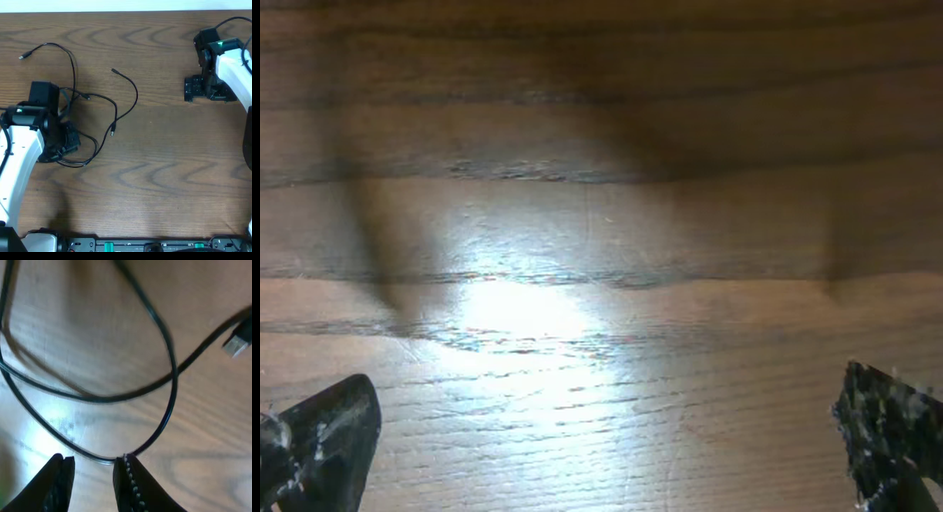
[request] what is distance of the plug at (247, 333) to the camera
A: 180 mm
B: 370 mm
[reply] A
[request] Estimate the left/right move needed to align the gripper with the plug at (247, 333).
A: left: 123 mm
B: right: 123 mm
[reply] B
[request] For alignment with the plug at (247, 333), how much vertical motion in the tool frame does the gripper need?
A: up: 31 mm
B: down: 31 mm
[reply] A
